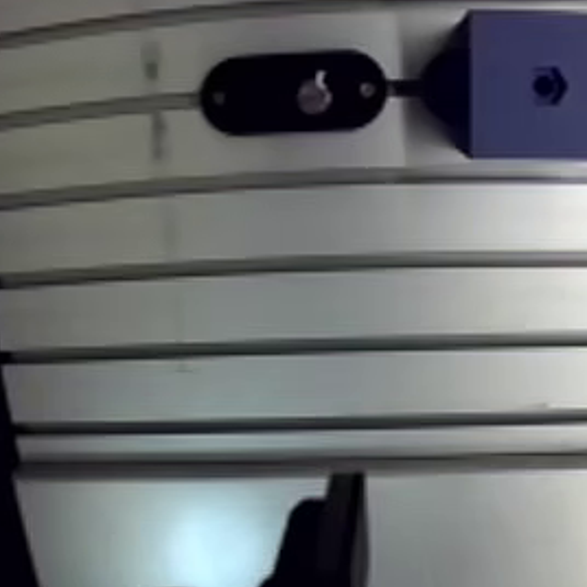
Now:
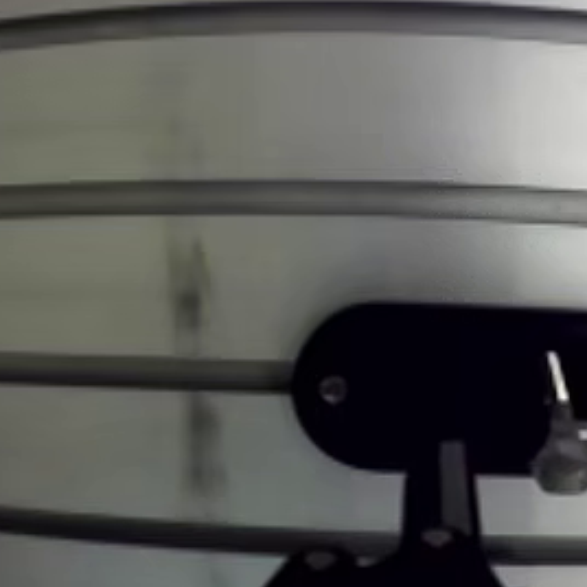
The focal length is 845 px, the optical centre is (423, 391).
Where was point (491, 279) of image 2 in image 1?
[296, 40]
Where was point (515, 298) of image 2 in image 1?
[307, 48]
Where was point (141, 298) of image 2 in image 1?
[127, 69]
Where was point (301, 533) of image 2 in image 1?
[214, 177]
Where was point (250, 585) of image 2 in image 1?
[186, 212]
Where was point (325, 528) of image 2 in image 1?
[227, 173]
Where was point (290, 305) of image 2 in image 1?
[199, 63]
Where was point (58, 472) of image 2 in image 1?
[84, 164]
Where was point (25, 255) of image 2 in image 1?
[68, 55]
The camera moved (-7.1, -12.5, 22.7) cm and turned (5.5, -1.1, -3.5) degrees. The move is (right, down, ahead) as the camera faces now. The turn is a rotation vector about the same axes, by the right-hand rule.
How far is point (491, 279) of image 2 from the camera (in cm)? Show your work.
In image 1: (296, 40)
Lens distortion: too large to triangulate
Depth by eye ≈ 22.6 cm
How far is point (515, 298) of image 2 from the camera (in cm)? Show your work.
In image 1: (307, 48)
Lens distortion: too large to triangulate
Depth by eye ≈ 22.7 cm
